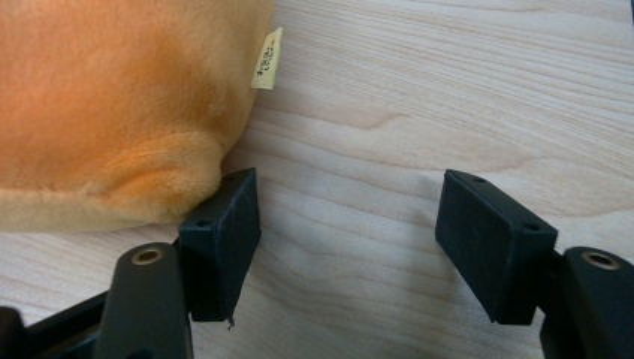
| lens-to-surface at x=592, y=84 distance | 140 millimetres. |
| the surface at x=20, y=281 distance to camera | 103 millimetres. |
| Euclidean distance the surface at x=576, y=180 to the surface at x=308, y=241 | 100 millimetres. |
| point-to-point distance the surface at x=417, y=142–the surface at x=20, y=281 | 144 millimetres. |
